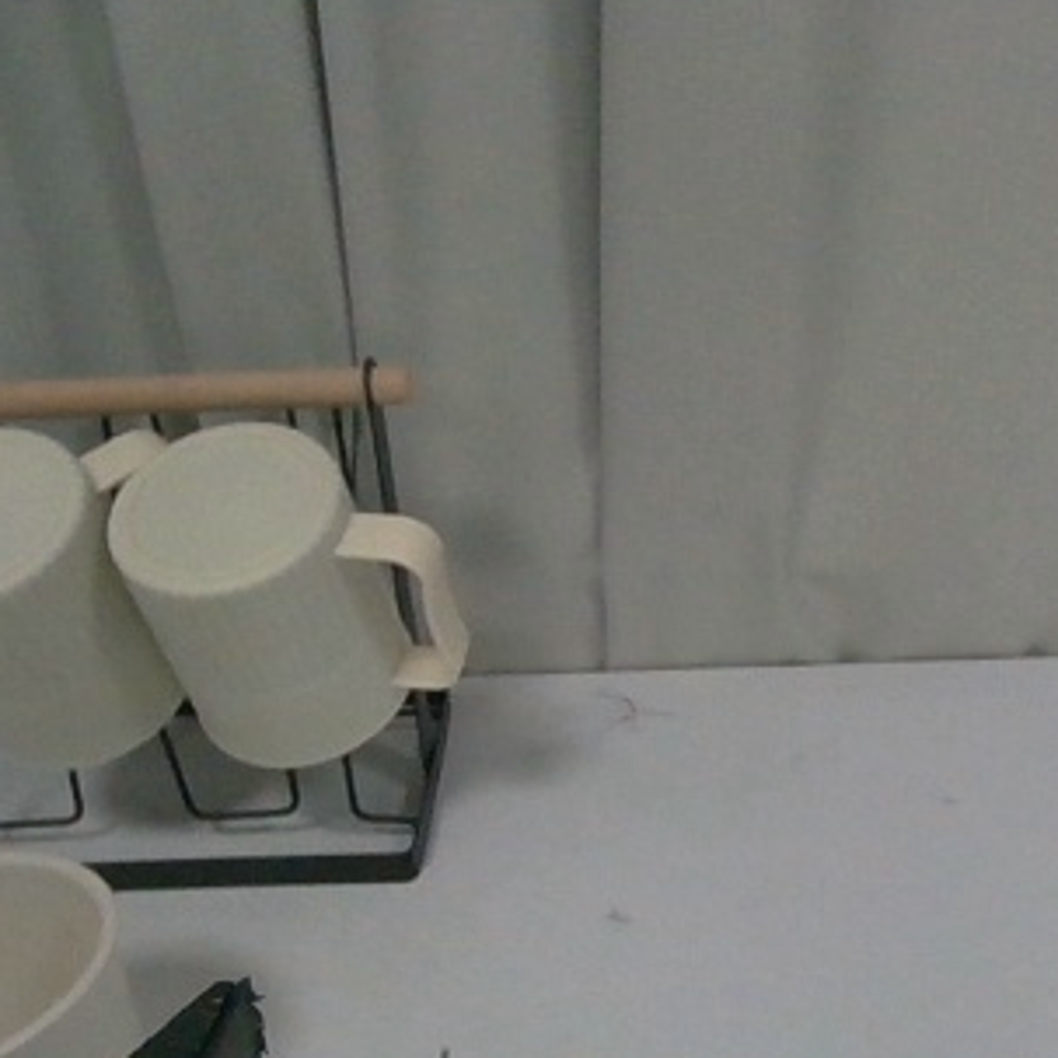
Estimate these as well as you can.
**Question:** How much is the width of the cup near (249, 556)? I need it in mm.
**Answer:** 84

